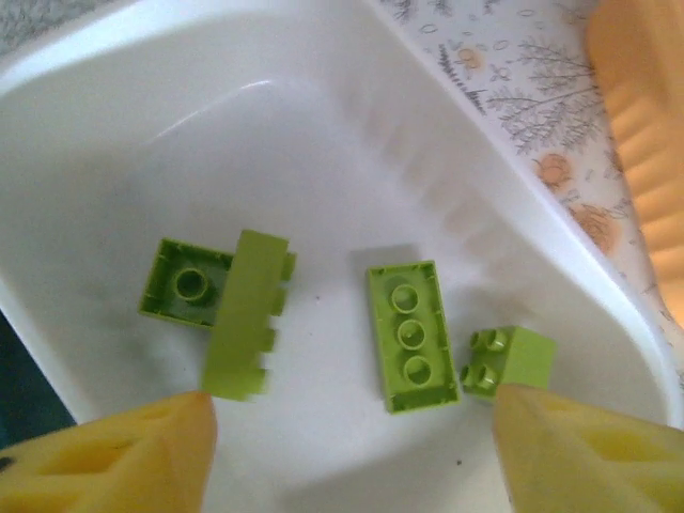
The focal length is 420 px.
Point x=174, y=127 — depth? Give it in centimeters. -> 19.9 centimeters, roughly.
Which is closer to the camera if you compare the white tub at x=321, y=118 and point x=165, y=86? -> Point x=165, y=86 is closer to the camera.
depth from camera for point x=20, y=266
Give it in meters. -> About 0.130 meters from the camera.
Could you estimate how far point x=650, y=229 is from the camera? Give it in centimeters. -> Depth: 21.6 centimeters.
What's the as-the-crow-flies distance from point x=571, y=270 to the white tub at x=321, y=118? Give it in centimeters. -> Around 13.7 centimeters.
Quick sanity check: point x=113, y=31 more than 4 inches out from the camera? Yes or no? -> Yes.
